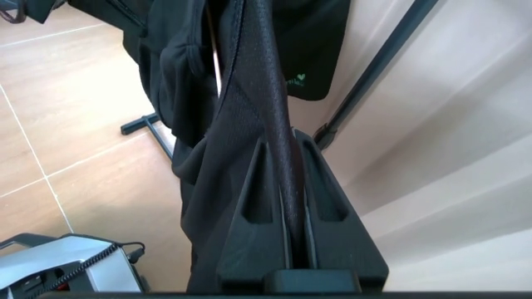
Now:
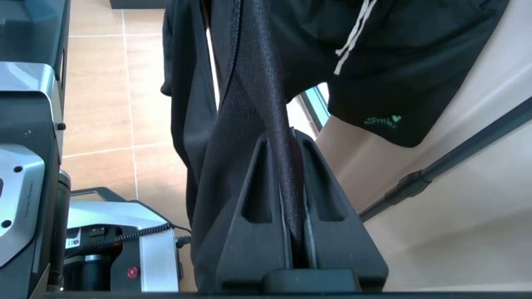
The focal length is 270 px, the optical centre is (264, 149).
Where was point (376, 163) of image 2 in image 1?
[298, 121]
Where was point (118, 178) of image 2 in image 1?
[39, 217]
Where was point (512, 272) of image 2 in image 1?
[418, 181]
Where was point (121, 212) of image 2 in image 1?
[55, 252]
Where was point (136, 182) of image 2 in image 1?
[64, 213]
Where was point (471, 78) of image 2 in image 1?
[353, 25]
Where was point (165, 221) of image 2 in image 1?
[109, 243]
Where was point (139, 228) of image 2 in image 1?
[82, 261]
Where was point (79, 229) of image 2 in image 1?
[8, 289]
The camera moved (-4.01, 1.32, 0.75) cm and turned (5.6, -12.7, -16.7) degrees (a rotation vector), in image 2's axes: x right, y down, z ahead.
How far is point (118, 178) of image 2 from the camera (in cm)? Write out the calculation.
Same point in image 1: (39, 217)
Lens distortion: small
Without the rotation = (39, 217) rotated by (-5.6, 12.7, 16.7) degrees = (111, 182)
Disparity in x = 111 - 118 = -7 px, too small to triangulate
Depth ≈ 116.2 cm
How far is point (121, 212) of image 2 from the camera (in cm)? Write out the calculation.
Same point in image 1: (55, 252)
Lens distortion: small
Without the rotation = (55, 252) rotated by (-5.6, 12.7, 16.7) degrees = (112, 216)
Disparity in x = 112 - 121 = -9 px, too small to triangulate
Depth ≈ 88.0 cm
